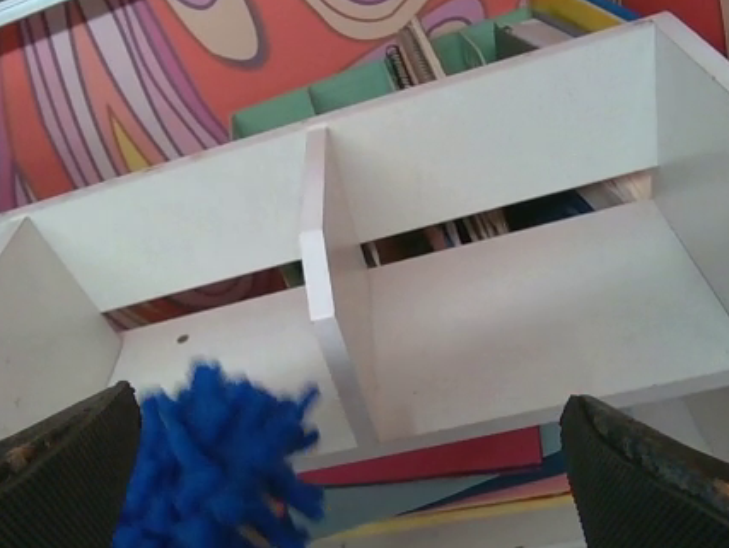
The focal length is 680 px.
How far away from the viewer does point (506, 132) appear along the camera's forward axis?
1.260ft

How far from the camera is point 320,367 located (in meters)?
0.395

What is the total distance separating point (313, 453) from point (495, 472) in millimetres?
151

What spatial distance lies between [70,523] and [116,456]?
0.077 ft

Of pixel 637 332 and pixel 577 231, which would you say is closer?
pixel 637 332

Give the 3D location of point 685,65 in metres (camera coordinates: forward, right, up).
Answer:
(0.323, 0.150, 0.097)

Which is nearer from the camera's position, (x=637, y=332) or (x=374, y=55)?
(x=637, y=332)

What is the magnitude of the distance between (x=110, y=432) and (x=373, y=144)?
0.923ft

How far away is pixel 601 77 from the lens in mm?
366

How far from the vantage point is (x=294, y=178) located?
1.296 ft

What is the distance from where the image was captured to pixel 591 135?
387 millimetres

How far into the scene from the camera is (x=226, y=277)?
0.439m

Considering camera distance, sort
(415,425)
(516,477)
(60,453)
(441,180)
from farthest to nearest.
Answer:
(516,477)
(441,180)
(415,425)
(60,453)

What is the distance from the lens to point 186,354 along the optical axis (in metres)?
0.441

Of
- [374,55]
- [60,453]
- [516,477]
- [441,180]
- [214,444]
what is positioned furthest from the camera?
[374,55]

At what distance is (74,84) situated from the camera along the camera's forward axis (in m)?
0.659

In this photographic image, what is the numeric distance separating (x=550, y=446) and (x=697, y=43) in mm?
253

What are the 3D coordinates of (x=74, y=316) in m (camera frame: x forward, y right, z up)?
(0.427, -0.185, -0.027)

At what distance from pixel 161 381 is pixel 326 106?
0.371 metres

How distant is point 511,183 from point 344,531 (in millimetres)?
246

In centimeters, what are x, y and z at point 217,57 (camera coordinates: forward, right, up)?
(67.1, -14.3, 20.9)

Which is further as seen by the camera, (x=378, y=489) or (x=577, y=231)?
(x=378, y=489)

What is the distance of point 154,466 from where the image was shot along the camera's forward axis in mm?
194
